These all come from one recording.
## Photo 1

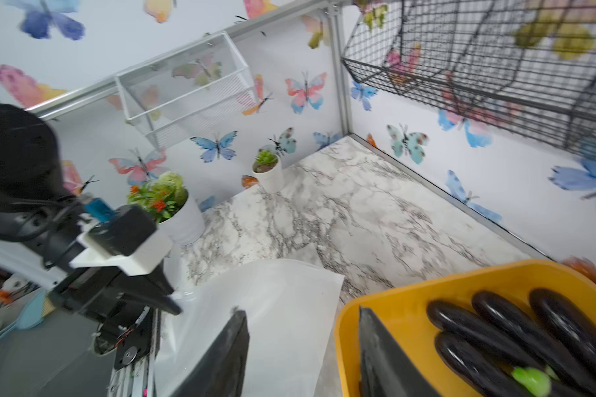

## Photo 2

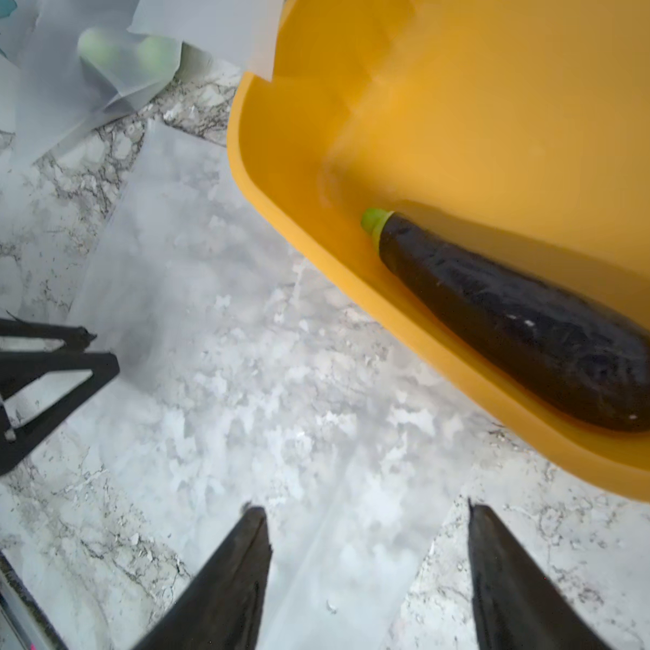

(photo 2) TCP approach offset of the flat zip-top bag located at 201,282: 8 inches
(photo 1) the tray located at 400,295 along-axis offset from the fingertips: 7 inches
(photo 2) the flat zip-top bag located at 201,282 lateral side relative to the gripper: left
